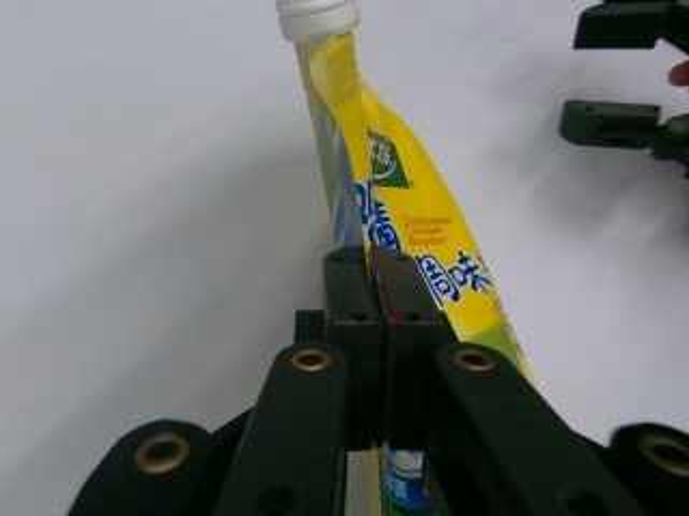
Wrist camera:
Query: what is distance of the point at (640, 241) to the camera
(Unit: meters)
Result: about 0.263 meters
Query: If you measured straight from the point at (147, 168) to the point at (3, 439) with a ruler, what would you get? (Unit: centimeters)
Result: about 11.8 centimeters
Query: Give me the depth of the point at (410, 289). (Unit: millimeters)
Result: about 93 millimeters
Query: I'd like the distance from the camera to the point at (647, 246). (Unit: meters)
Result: about 0.263 meters
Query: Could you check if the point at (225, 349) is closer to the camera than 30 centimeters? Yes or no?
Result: yes
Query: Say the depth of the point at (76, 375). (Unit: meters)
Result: about 0.163 meters
